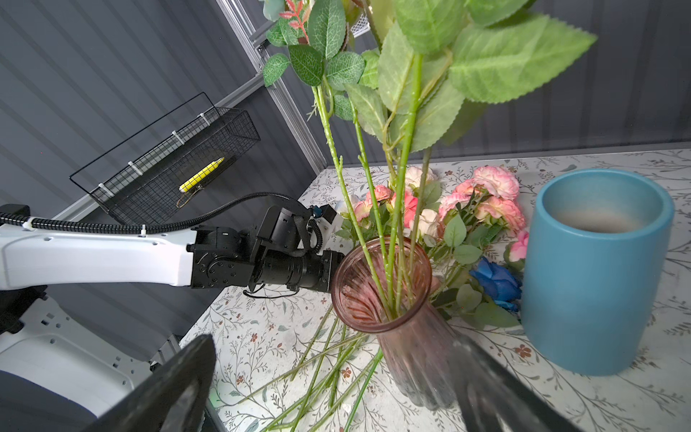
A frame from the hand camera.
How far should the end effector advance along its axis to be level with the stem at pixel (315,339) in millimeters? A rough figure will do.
256

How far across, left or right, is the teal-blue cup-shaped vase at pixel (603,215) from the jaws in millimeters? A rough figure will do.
right by 235

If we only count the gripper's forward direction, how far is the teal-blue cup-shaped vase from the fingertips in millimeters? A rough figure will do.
129

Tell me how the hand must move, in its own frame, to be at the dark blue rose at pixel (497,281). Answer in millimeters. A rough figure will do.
right by 218, down by 136, forward by 193

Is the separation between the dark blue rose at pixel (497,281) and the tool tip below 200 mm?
No.

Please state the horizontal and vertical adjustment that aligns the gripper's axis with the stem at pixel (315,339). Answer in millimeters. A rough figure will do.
left by 41, down by 330

